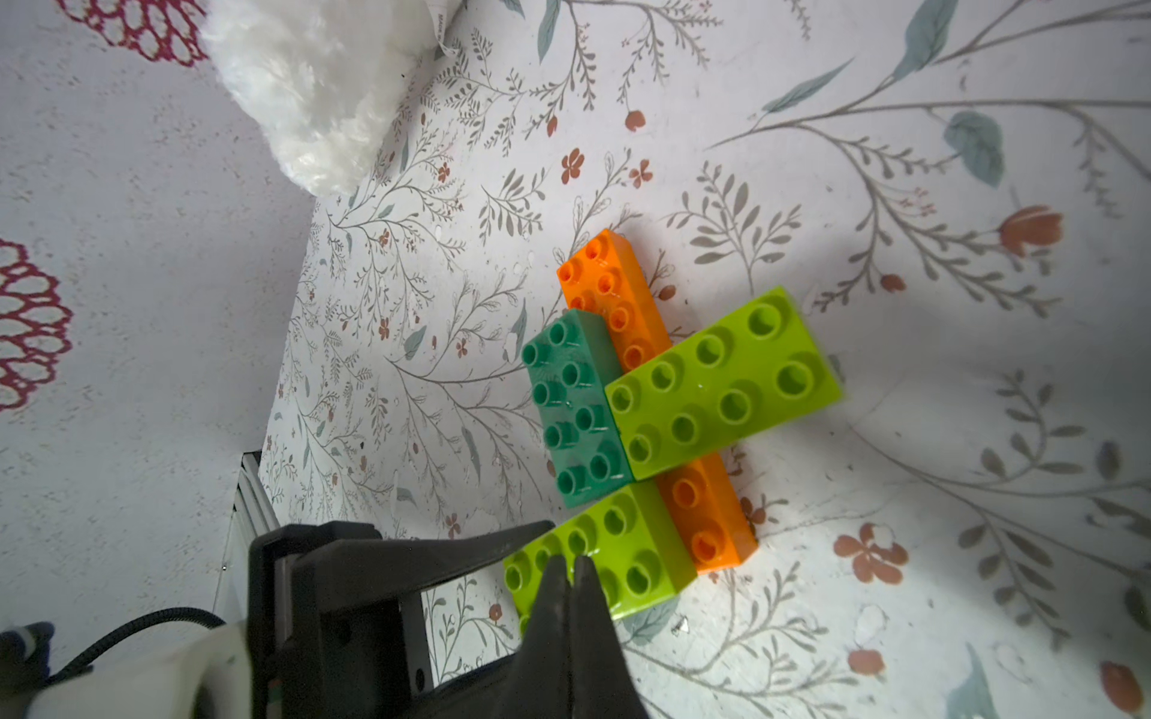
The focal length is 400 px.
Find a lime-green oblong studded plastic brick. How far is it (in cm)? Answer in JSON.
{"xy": [745, 375], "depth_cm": 11.0}
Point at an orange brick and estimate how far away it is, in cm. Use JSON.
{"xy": [697, 490], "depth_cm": 12.8}
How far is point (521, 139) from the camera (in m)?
0.244
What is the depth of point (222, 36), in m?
0.192
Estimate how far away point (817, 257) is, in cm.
13.8
